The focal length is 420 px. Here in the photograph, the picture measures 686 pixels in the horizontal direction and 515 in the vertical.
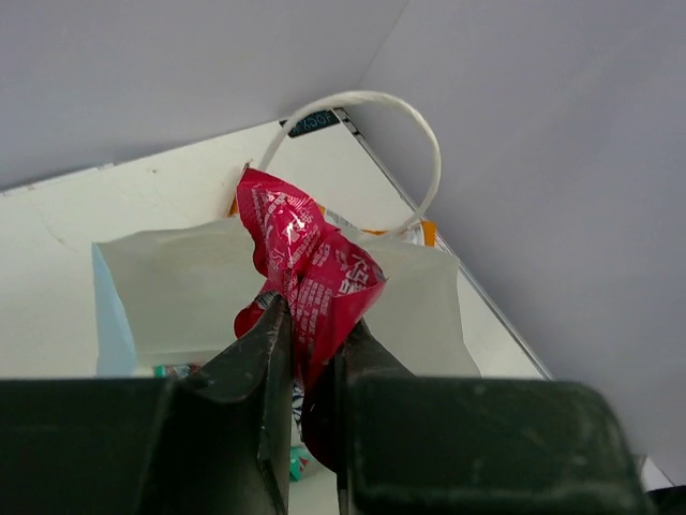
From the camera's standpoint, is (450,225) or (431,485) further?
(450,225)

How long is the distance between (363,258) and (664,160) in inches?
20.17

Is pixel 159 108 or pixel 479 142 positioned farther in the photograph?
pixel 479 142

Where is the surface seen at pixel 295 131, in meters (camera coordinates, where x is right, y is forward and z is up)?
(-0.060, 0.637, 0.197)

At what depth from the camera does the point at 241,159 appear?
1.870 ft

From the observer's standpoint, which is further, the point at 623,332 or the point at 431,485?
the point at 623,332

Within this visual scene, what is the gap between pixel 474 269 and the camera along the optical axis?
2.263 feet

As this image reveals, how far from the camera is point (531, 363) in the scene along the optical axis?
635 mm

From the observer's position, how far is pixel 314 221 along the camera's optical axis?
12.7 centimetres

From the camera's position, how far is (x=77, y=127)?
0.420 m

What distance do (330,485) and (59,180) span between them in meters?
0.434

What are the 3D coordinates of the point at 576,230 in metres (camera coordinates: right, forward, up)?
(0.322, 0.557, 0.042)

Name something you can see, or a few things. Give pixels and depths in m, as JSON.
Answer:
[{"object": "tiny red wrapper", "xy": [307, 263], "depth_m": 0.123}]

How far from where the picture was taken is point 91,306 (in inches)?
16.13

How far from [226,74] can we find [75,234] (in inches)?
9.62

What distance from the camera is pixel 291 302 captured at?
0.119 m

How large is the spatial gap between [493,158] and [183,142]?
1.393ft

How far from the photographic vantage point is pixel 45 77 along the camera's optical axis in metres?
0.354
